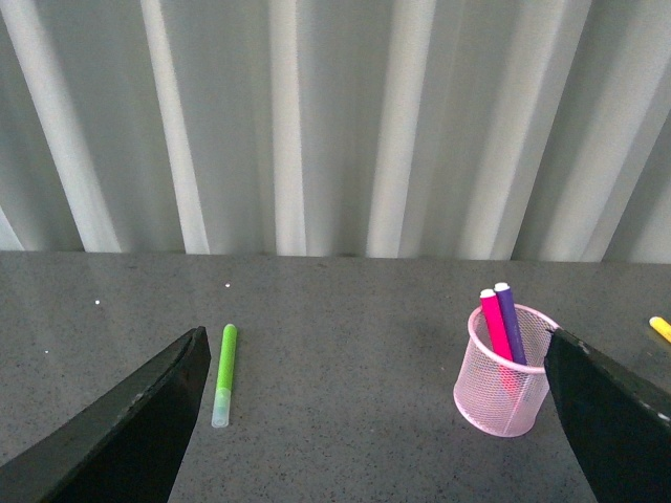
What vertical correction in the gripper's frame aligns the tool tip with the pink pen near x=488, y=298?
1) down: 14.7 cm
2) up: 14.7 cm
1
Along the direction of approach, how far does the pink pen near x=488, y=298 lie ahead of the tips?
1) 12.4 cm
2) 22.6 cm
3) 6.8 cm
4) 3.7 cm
2
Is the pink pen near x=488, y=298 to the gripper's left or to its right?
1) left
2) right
2
